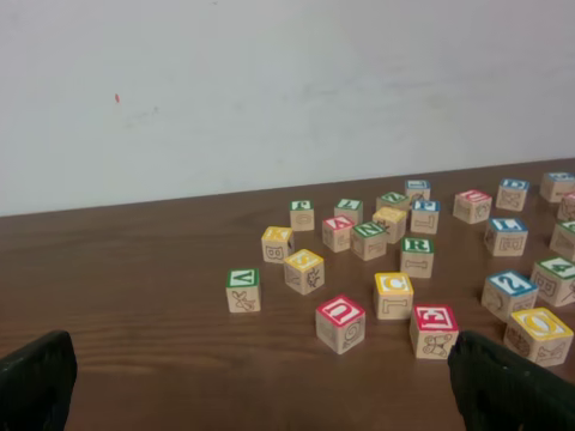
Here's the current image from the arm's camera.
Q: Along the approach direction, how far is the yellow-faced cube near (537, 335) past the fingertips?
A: Still 14.1 centimeters.
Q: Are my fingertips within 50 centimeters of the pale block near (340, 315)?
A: Yes
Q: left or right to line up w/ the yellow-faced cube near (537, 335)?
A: Right.
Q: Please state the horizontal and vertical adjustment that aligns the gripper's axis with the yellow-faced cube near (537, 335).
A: It's 20.0 centimeters to the right and 12.7 centimeters down in the gripper's frame.
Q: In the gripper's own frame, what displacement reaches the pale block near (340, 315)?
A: The hand-frame displacement from the fingertips to the pale block near (340, 315) is 6.7 centimeters to the right, 14.0 centimeters down and 17.8 centimeters forward.
